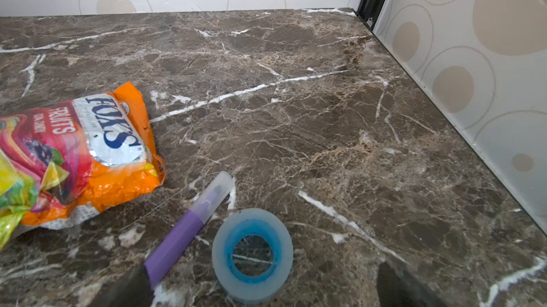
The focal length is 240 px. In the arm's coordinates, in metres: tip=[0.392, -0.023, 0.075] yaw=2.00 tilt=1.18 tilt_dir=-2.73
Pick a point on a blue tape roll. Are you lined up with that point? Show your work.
Blue tape roll: pixel (252, 255)
Going straight down, the gripper lands at: (261, 298)
Error right in the picture ≈ -0.005 m
Error up in the picture ≈ 0.024 m
Picture right, in the arm's axes = (cos(yaw), sin(yaw)) = (cos(2.00), sin(2.00)) = (-0.416, 0.909)
Picture up, in the arm's axes = (-sin(yaw), cos(yaw)) = (-0.909, -0.416)
Move = error right · picture right + error up · picture up = -0.005 · (-0.416, 0.909) + 0.024 · (-0.909, -0.416) = (-0.020, -0.015) m
New position = tip + move = (0.392, -0.023) + (-0.020, -0.015) = (0.372, -0.038) m
Length of the move = √((-0.020)² + (-0.015)²) = 0.025 m
Lined up (within 0.02 m)? 0.025 ≥ 0.02, so no
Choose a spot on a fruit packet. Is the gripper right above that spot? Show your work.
Fruit packet: pixel (39, 157)
Going straight down, the gripper lands at: (261, 298)
Error right in the picture ≈ -0.131 m
Error up in the picture ≈ 0.055 m
Picture right, in the arm's axes = (cos(yaw), sin(yaw)) = (cos(2.00), sin(2.00)) = (-0.416, 0.909)
Picture up, in the arm's axes = (-sin(yaw), cos(yaw)) = (-0.909, -0.416)
Move = error right · picture right + error up · picture up = -0.131 · (-0.416, 0.909) + 0.055 · (-0.909, -0.416) = (0.005, -0.142) m
New position = tip + move = (0.392, -0.023) + (0.005, -0.142) = (0.397, -0.165) m
Length of the move = √(0.005² + (-0.142)²) = 0.142 m
Lined up (within 0.02 m)? 0.142 ≥ 0.02, so no
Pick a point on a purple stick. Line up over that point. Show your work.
Purple stick: pixel (180, 238)
Going straight down, the gripper lands at: (261, 298)
Error right in the picture ≈ -0.051 m
Error up in the picture ≈ 0.030 m
Picture right, in the arm's axes = (cos(yaw), sin(yaw)) = (cos(2.00), sin(2.00)) = (-0.416, 0.909)
Picture up, in the arm's axes = (-sin(yaw), cos(yaw)) = (-0.909, -0.416)
Move = error right · picture right + error up · picture up = -0.051 · (-0.416, 0.909) + 0.030 · (-0.909, -0.416) = (-0.006, -0.059) m
New position = tip + move = (0.392, -0.023) + (-0.006, -0.059) = (0.386, -0.082) m
Length of the move = √((-0.006)² + (-0.059)²) = 0.059 m
Lined up before the move (within 0.02 m)? 0.059 ≥ 0.02, so no
